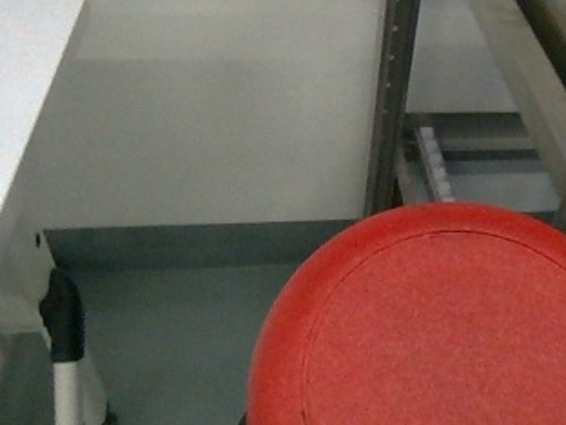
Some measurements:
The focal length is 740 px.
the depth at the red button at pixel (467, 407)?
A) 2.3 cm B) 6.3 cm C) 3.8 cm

B)

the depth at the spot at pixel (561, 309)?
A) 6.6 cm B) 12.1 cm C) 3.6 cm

A)

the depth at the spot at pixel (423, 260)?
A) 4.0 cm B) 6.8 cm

B)

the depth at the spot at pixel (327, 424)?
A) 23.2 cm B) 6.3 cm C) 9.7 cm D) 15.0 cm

B)

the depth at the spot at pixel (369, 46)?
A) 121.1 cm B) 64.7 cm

A)

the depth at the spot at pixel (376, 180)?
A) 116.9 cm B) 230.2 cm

A)

